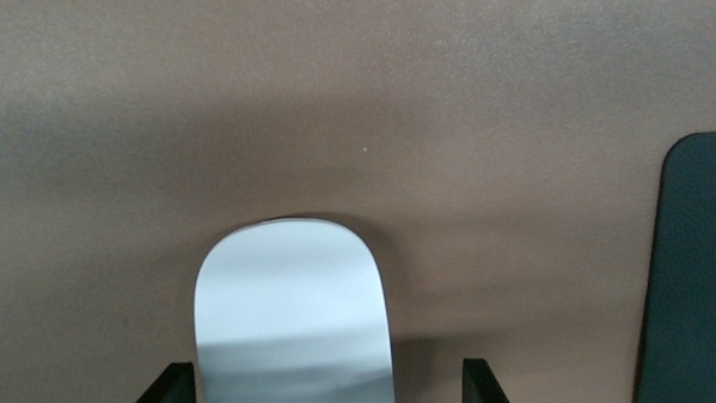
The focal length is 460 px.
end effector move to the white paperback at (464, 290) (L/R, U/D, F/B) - No white paperback in this image.
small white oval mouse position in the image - (298, 347)
